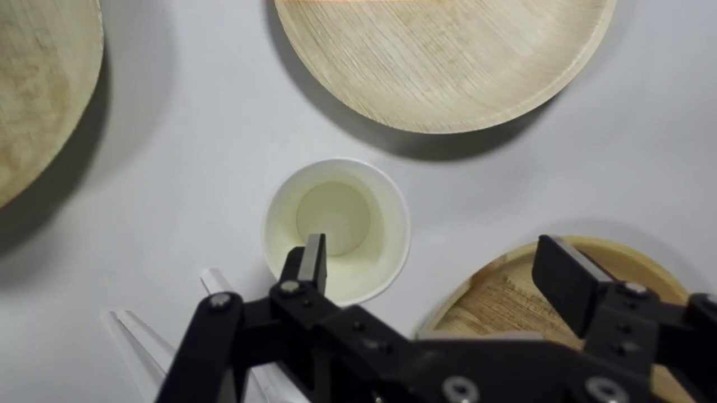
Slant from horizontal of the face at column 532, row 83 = 37 degrees
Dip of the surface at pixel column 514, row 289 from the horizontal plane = 5 degrees
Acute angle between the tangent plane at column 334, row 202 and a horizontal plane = 1 degree
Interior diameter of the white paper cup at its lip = 2.8 in
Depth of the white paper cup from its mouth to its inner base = 3.4 in
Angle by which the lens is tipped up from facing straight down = 6 degrees
